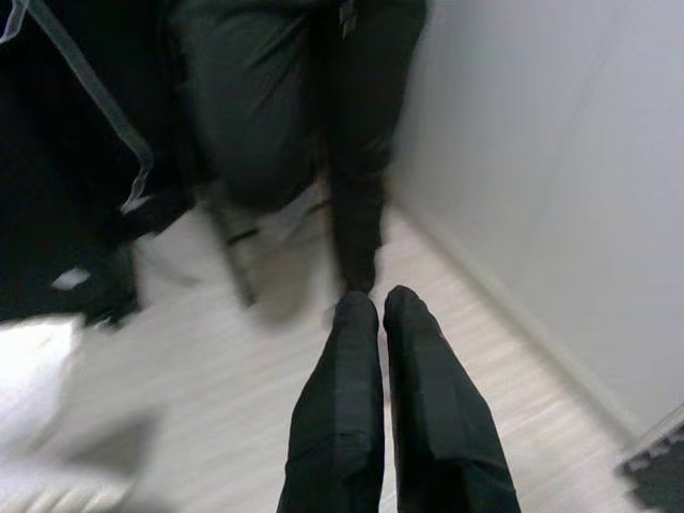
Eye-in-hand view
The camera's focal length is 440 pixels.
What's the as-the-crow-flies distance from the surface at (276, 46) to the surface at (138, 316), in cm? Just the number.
75.2
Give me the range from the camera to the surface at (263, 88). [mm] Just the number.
537
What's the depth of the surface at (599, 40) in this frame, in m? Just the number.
0.604
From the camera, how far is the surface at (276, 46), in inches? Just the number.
21.0
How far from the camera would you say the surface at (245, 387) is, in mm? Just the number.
895
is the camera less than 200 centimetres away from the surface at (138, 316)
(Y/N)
Y
